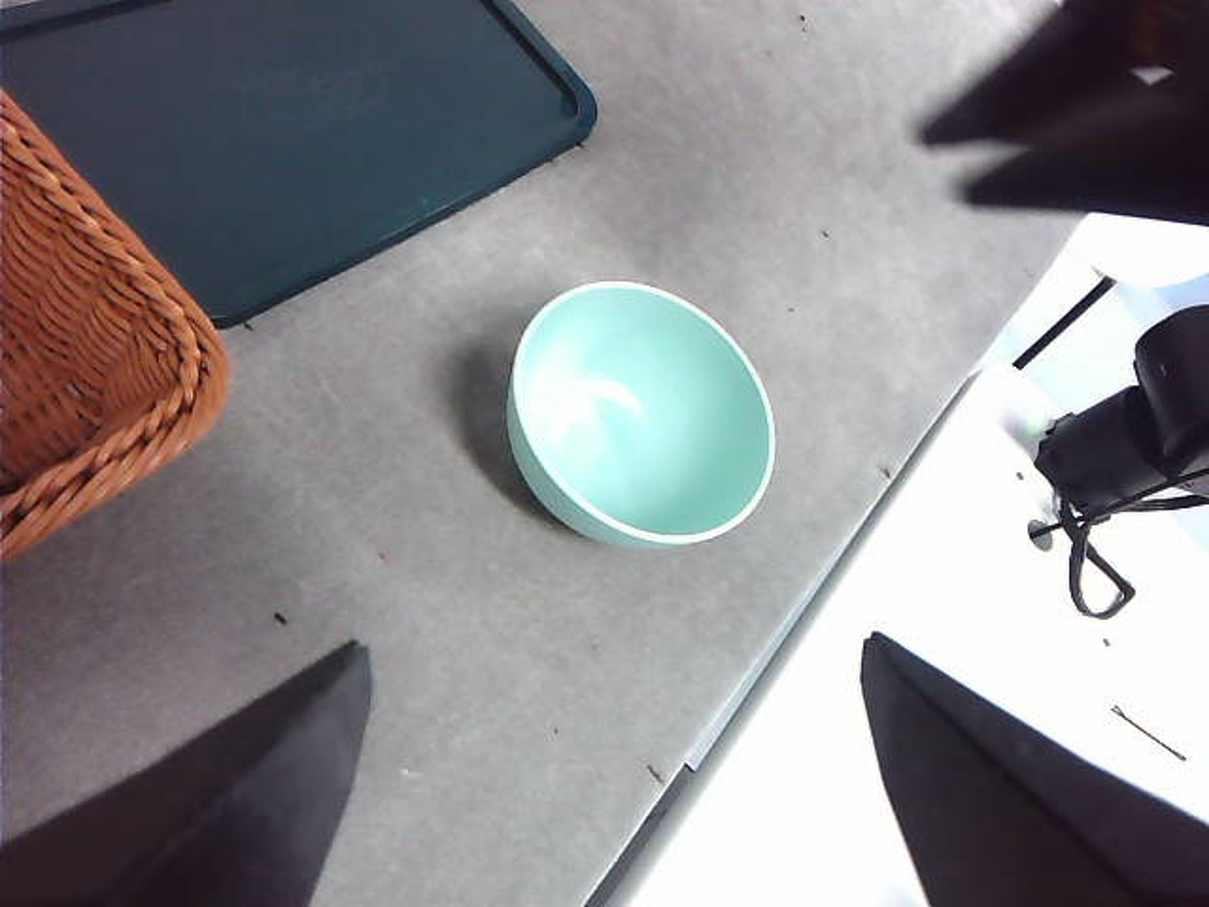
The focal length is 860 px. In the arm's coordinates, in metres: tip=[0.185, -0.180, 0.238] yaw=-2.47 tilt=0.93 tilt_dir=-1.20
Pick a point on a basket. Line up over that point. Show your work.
Basket: pixel (85, 341)
Where the gripper would land: (394, 832)
Error right in the image ~ -0.128 m
Error up in the image ~ 0.146 m
Image right, in the arm's axes = (cos(yaw), sin(yaw)) = (cos(-2.47), sin(-2.47)) = (-0.783, -0.622)
Image up, in the arm's axes = (-sin(yaw), cos(yaw)) = (0.622, -0.783)
Move = error right * image right + error up * image up = -0.128 * (-0.783, -0.622) + 0.146 * (0.622, -0.783) = (0.191, -0.035) m
New position = tip + move = (0.185, -0.180) + (0.191, -0.035) = (0.376, -0.215) m
Length of the move = sqrt(0.191**2 + (-0.035)**2) = 0.194 m
Lined up to begin with (within 0.02 m)? 0.194 >= 0.02, so no
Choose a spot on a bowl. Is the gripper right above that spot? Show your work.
Bowl: pixel (645, 418)
Where the gripper would land: (394, 832)
Error right in the image ~ 0.095 m
Error up in the image ~ 0.186 m
Image right, in the arm's axes = (cos(yaw), sin(yaw)) = (cos(-2.47), sin(-2.47)) = (-0.783, -0.622)
Image up, in the arm's axes = (-sin(yaw), cos(yaw)) = (0.622, -0.783)
Move = error right * image right + error up * image up = 0.095 * (-0.783, -0.622) + 0.186 * (0.622, -0.783) = (0.041, -0.205) m
New position = tip + move = (0.185, -0.180) + (0.041, -0.205) = (0.226, -0.385) m
Length of the move = sqrt(0.041**2 + (-0.205)**2) = 0.209 m
Lined up (within 0.02 m)? 0.209 >= 0.02, so no
